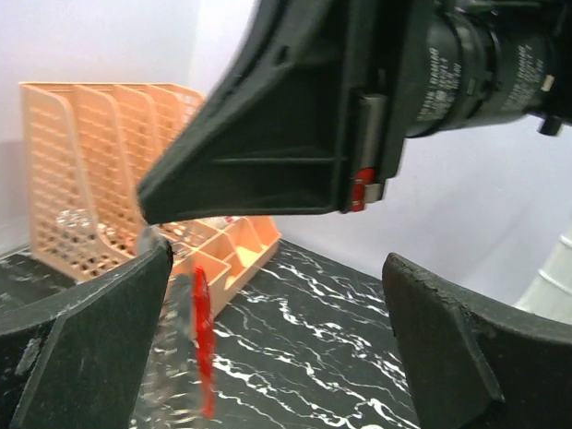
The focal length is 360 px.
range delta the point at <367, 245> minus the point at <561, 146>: 184 mm.
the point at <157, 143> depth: 621 mm.
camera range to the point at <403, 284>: 125 mm.
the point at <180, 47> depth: 805 mm.
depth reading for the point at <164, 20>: 735 mm.
